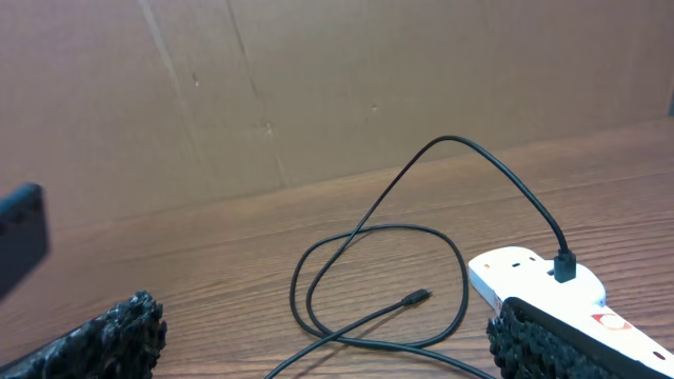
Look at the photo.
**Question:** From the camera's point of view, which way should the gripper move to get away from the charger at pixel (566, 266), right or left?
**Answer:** Left

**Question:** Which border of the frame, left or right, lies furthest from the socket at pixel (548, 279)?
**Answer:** Left

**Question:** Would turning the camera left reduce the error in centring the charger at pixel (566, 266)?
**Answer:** No

